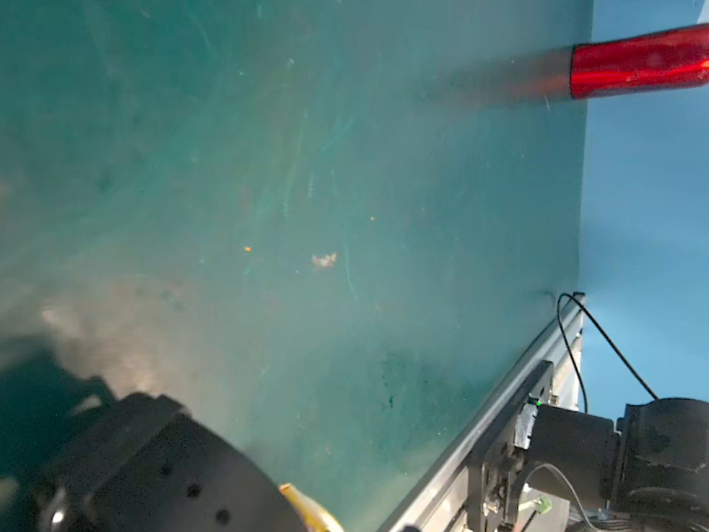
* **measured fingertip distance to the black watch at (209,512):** 2.3 cm
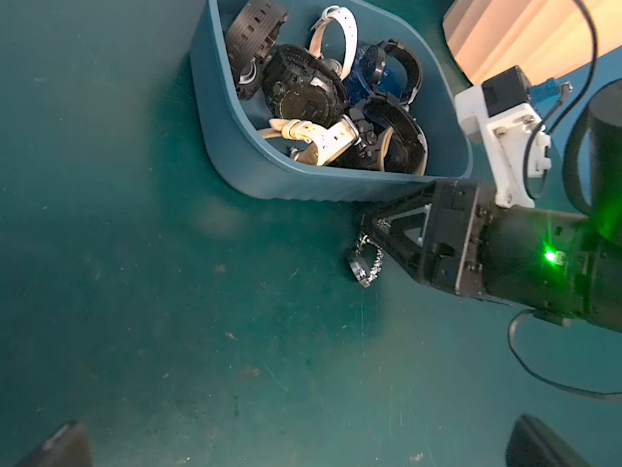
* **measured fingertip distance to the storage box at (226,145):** 18.1 cm
